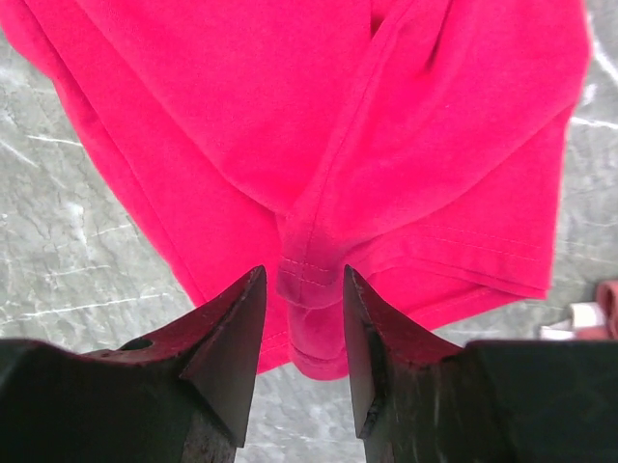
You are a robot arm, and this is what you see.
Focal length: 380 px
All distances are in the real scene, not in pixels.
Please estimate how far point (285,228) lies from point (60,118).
123 millimetres
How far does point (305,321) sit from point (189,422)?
121 millimetres
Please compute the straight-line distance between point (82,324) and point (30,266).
43 millimetres
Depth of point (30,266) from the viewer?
210 millimetres
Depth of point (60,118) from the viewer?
182 millimetres
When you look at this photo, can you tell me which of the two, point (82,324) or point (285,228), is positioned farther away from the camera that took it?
Point (82,324)
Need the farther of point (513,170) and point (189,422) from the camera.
Point (513,170)
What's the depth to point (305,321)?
184 millimetres
